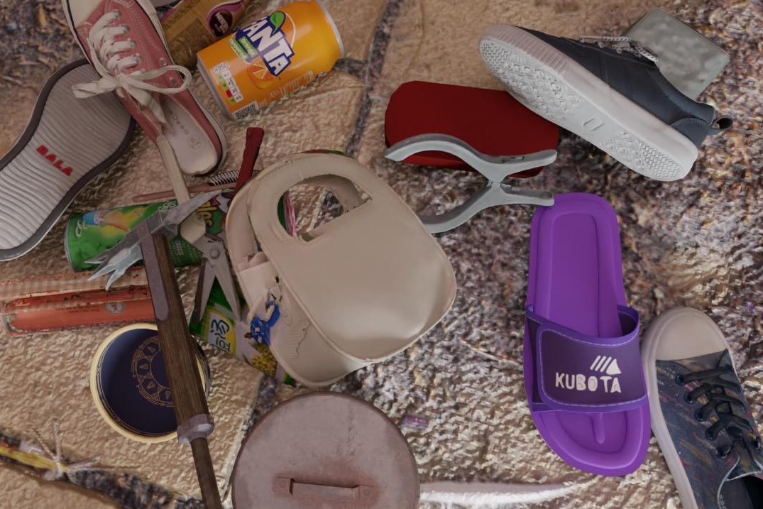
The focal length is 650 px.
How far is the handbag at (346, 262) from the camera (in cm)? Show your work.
Edges: (260, 170), (403, 351)
Actual size across the line of sight ~ 20.9 cm
Size in the image = sqrt((403 - 260)**2 + (351 - 170)**2) = 231 px
Depth = focal length * actual size / size in the image = 650 * 20.9 / 231 = 58.8 cm
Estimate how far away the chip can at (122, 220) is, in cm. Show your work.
Edges: (65, 254), (296, 216)
Actual size across the line of sight ~ 23.5 cm
Size in the image = sqrt((296 - 65)**2 + (254 - 216)**2) = 234 px
Depth = focal length * actual size / size in the image = 650 * 23.5 / 234 = 65.3 cm
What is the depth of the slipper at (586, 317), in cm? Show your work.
Edges: (563, 193), (595, 474)
Actual size across the line of sight ~ 25.9 cm
Size in the image = sqrt((595 - 563)**2 + (474 - 193)**2) = 283 px
Depth = focal length * actual size / size in the image = 650 * 25.9 / 283 = 59.5 cm
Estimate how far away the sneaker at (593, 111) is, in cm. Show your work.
Edges: (490, 27), (699, 151)
Actual size across the line of sight ~ 22.6 cm
Size in the image = sqrt((699 - 490)**2 + (151 - 27)**2) = 243 px
Depth = focal length * actual size / size in the image = 650 * 22.6 / 243 = 60.5 cm
